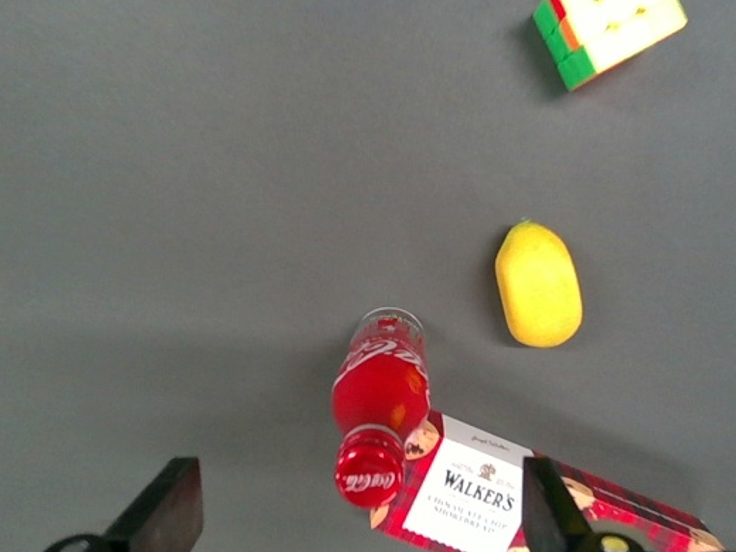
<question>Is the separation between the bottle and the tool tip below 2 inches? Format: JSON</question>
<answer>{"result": false}</answer>
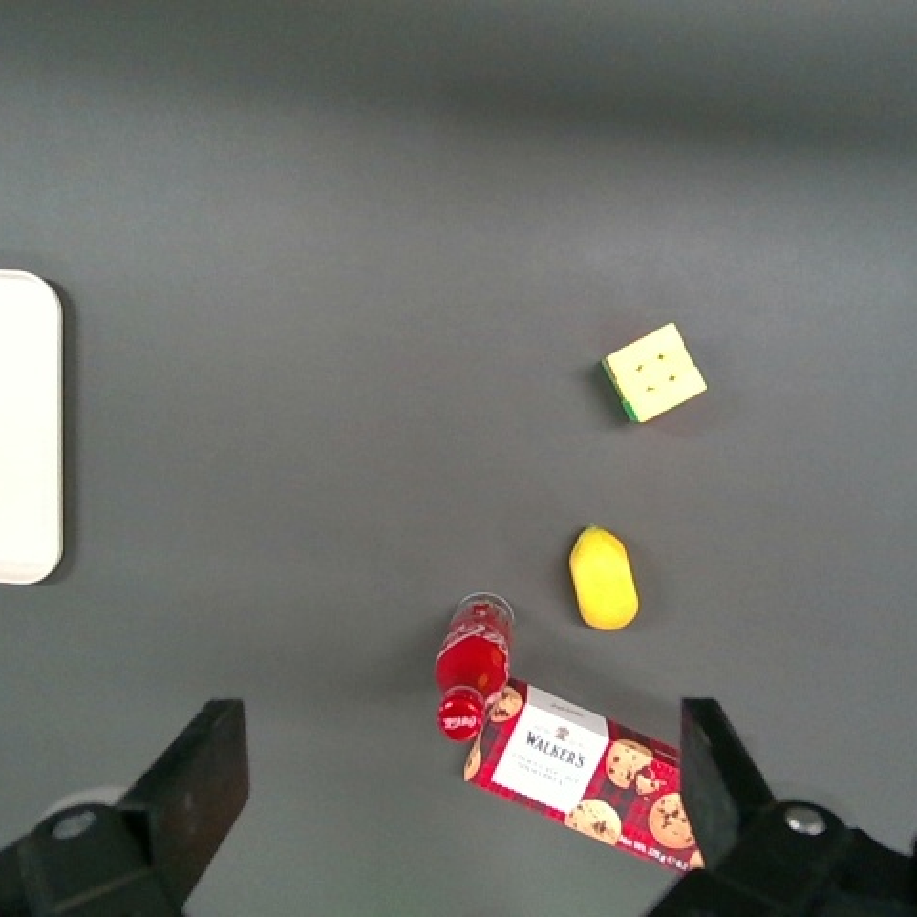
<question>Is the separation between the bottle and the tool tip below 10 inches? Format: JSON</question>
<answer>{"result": false}</answer>
